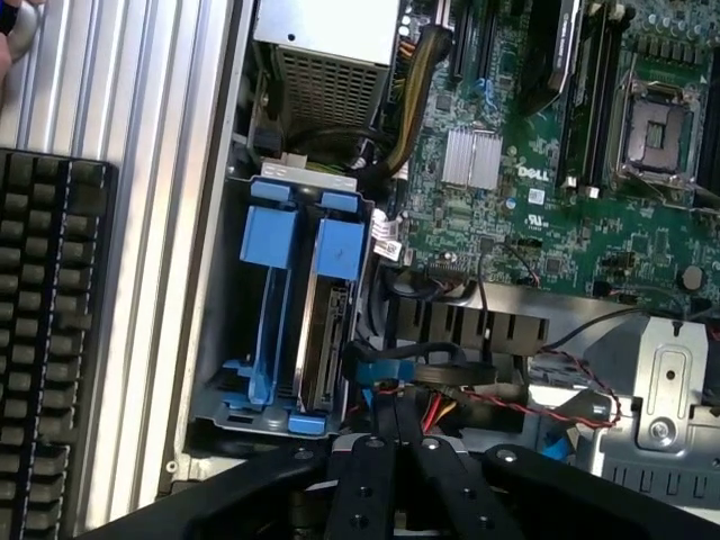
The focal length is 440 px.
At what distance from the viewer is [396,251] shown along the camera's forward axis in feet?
0.97

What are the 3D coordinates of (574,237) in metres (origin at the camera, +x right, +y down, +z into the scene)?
(0.178, -0.031, 0.365)

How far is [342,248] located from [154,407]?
0.25 metres

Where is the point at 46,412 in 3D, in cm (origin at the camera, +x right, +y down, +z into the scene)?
(-22.8, 10.0, 31.9)

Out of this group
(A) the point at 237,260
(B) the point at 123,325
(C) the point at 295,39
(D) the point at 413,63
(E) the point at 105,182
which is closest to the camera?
(C) the point at 295,39

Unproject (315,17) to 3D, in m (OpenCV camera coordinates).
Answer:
(-0.020, -0.116, 0.198)

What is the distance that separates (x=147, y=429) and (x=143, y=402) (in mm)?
24

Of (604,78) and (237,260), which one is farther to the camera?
(604,78)

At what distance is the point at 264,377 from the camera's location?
23.7 cm

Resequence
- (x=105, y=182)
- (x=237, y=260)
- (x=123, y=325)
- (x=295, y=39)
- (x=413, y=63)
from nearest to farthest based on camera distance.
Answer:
1. (x=295, y=39)
2. (x=237, y=260)
3. (x=413, y=63)
4. (x=105, y=182)
5. (x=123, y=325)

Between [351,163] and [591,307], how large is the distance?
0.774 ft

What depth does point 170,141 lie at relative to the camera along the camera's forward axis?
0.36 m

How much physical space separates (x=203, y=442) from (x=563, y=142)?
343 millimetres

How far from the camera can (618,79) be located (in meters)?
0.37

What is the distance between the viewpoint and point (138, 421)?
0.36 m

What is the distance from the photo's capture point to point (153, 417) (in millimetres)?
359

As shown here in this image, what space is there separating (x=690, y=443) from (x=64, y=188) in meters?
0.47

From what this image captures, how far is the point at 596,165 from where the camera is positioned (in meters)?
0.36

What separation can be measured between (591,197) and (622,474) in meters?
0.20

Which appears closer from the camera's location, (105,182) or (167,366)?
(105,182)

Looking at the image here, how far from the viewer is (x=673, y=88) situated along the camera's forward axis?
36.8 cm

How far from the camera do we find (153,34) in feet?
1.17

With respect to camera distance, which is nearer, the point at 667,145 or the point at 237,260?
the point at 237,260
